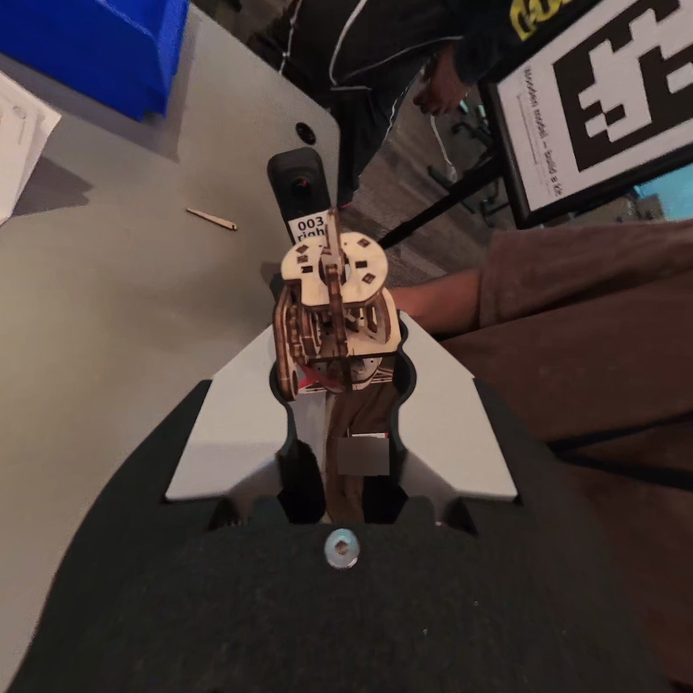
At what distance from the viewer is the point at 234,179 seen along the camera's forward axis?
0.358 metres

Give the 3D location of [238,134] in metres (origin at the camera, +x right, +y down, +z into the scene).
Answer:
(-0.139, -0.271, 0.372)

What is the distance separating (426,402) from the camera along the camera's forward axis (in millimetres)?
85

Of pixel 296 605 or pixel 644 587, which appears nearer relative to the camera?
pixel 296 605

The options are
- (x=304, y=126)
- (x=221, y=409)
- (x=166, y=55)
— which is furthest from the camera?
(x=304, y=126)

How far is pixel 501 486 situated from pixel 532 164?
55.5cm

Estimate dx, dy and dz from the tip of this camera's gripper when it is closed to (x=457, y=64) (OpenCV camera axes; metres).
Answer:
(0.217, -0.540, 0.419)

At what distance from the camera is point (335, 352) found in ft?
0.332

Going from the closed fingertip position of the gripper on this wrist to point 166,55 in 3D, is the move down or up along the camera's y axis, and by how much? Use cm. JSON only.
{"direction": "up", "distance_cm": 26.5}

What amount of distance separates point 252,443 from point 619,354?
375 millimetres

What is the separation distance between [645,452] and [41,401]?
50.2cm

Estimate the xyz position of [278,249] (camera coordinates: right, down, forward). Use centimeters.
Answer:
(-8.8, -12.6, 37.9)

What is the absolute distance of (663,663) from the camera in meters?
0.214

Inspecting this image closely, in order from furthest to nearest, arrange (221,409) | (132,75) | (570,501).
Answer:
(132,75), (221,409), (570,501)

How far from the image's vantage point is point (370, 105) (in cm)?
67.4

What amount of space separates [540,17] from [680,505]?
694 mm

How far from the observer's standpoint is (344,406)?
0.403 meters

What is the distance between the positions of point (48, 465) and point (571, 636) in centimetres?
31.6

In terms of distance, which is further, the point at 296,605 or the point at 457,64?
the point at 457,64

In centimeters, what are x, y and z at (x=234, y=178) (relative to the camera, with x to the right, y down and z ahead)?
(-13.8, -20.7, 35.8)

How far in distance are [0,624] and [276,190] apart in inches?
14.14

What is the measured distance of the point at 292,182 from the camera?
23.5cm

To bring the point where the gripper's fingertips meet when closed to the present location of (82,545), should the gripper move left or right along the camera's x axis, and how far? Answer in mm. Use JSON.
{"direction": "left", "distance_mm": 49}

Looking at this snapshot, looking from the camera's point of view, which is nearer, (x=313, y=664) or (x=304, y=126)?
(x=313, y=664)

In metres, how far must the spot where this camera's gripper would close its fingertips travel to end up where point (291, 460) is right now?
0.092

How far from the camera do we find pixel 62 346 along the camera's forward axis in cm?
23.5

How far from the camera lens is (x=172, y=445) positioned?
0.072 metres
